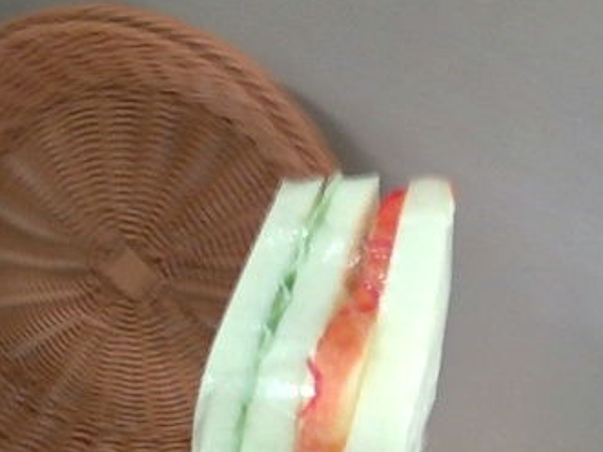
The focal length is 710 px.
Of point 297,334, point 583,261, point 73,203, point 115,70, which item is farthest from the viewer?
point 73,203

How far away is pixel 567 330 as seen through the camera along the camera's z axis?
401mm

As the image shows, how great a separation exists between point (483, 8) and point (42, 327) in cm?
32.8

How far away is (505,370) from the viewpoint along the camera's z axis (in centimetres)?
41.1

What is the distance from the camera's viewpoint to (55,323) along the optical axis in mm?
459

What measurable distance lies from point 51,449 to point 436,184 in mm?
361

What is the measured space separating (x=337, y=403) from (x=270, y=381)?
16 mm

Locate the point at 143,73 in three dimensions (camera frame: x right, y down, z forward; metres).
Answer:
(-0.087, -0.084, 0.418)

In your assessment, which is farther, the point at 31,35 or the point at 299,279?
the point at 31,35

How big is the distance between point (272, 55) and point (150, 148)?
90 mm

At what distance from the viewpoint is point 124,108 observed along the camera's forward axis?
437mm

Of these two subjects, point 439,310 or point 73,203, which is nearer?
point 439,310

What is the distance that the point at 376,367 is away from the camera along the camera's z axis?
152 mm

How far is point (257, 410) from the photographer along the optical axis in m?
0.148

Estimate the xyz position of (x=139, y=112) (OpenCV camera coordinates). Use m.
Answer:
(-0.093, -0.065, 0.435)

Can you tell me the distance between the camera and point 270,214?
0.621 ft

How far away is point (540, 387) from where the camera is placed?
40.8 centimetres

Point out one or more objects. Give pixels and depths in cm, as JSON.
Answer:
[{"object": "empty basket", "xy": [68, 259], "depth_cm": 45.2}, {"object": "sandwich", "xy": [323, 405], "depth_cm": 14.6}]
